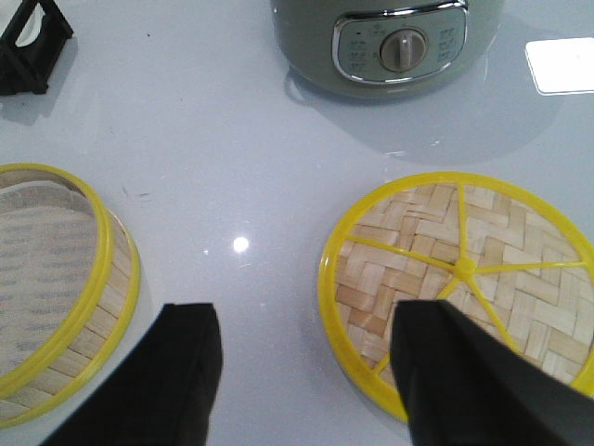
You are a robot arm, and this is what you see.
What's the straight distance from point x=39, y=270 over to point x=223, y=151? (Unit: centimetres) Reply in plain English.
The actual distance between point x=39, y=270 and point x=223, y=151 is close to 20.5 cm.
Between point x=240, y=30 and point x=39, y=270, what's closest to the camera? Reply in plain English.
From the camera's viewpoint, the closer of point x=240, y=30 and point x=39, y=270 is point x=39, y=270.
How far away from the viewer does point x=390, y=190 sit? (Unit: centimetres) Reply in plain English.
Point x=390, y=190 sits 41.1 cm from the camera.
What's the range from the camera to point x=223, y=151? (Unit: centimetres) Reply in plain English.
Seen from the camera, point x=223, y=151 lies at a depth of 48.7 cm.
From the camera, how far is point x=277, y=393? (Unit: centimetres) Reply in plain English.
In this image, the depth of point x=277, y=393 is roughly 35.1 cm.
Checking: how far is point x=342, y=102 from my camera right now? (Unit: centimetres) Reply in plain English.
The depth of point x=342, y=102 is 50.4 cm.
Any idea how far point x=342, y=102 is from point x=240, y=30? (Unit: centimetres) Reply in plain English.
A string stretched from point x=342, y=102 to point x=240, y=30 would measure 18.8 cm.
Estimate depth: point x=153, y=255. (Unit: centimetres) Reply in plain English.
Along the camera's viewing axis, point x=153, y=255 is 43.0 cm out.
